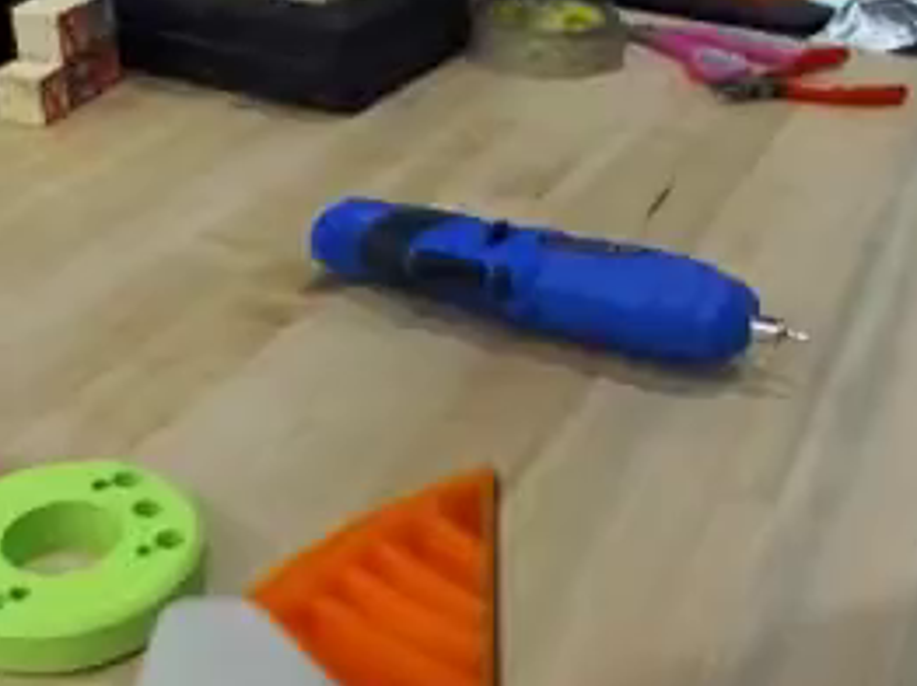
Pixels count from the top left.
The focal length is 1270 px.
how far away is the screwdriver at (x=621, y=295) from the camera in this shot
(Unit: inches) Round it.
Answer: Approx. 21 inches
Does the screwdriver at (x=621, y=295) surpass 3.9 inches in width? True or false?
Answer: False
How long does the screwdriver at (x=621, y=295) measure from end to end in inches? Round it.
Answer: Approx. 9 inches
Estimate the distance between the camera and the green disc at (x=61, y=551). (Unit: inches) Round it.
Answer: Approx. 17 inches
